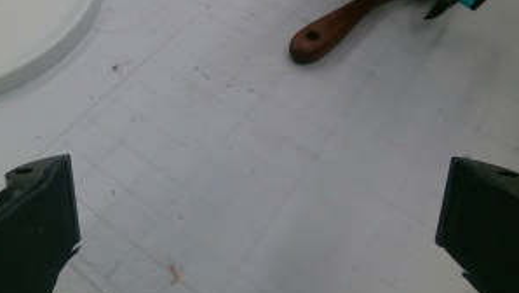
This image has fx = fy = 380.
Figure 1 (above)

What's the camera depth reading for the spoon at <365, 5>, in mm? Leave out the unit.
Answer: 282
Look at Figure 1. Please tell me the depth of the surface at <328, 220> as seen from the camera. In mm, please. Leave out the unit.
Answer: 202
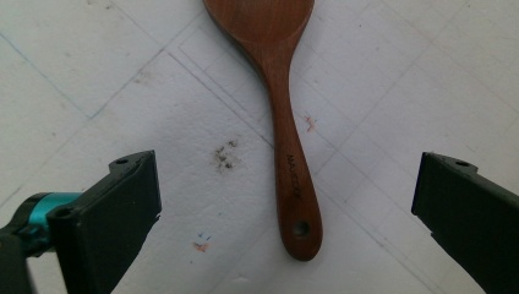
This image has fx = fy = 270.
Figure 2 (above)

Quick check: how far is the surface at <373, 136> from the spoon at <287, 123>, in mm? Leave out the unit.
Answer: 57
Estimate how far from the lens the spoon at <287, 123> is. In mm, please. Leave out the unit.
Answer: 152
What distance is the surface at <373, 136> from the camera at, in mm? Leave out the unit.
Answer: 166
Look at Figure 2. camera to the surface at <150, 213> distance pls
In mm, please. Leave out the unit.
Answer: 88
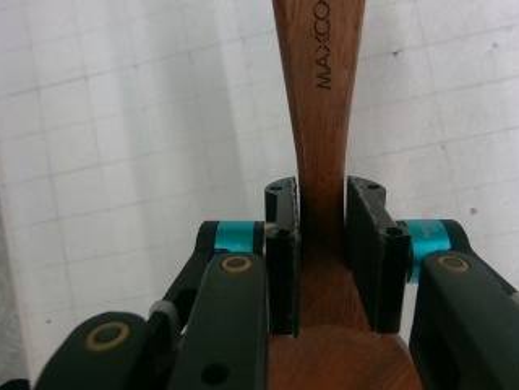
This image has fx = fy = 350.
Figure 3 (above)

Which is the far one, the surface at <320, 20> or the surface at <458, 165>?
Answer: surface at <458, 165>
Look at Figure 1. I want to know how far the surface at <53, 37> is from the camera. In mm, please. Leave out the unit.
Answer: 234
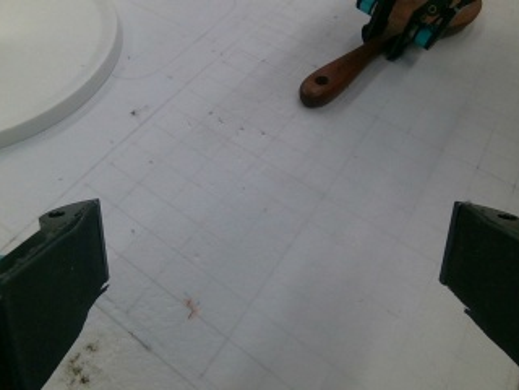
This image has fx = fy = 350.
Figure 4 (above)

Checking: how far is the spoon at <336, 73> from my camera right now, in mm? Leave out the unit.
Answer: 254
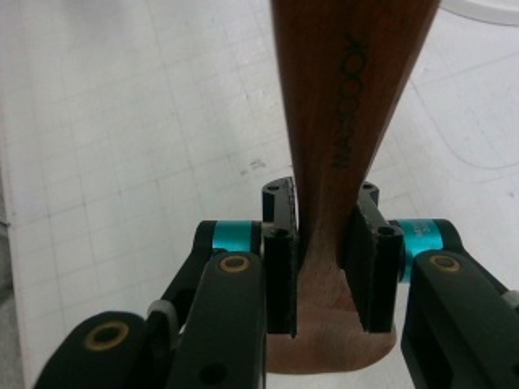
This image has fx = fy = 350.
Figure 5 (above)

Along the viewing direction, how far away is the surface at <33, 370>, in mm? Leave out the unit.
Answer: 206
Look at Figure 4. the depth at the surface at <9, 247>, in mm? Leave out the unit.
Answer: 182
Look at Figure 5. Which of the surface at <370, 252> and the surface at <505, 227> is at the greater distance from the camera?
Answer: surface at <505, 227>
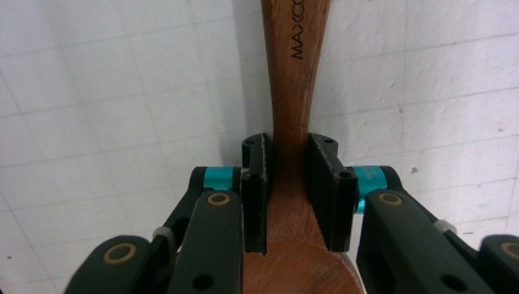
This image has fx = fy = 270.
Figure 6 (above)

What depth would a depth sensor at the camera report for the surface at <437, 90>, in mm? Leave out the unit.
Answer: 99
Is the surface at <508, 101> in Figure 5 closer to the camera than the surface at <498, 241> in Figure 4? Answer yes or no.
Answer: No
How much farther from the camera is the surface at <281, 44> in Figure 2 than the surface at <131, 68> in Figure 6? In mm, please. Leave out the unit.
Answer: 64
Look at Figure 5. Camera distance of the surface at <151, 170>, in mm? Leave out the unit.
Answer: 228
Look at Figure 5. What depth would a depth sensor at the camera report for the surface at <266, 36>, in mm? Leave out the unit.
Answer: 243
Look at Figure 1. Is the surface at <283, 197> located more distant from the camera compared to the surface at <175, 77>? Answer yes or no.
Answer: No
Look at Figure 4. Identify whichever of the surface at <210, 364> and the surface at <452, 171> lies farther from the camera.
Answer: surface at <452, 171>
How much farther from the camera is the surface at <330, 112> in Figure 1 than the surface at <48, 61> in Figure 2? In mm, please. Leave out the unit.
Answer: 73
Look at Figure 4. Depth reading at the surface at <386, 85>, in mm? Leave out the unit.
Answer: 271
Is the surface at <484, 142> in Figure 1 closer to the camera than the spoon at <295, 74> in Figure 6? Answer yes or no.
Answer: No
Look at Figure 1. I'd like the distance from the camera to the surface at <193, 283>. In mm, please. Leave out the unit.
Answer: 175
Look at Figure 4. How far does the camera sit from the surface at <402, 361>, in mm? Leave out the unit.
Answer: 172
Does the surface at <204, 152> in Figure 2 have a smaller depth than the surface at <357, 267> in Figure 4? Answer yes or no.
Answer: Yes
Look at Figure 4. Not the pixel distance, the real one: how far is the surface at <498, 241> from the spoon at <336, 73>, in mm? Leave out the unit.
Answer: 195
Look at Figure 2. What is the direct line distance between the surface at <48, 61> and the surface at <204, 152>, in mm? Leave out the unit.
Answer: 117
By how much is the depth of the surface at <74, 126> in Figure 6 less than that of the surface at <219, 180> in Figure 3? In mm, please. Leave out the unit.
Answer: 46
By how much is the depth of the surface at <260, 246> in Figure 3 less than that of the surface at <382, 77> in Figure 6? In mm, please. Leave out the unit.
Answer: 21
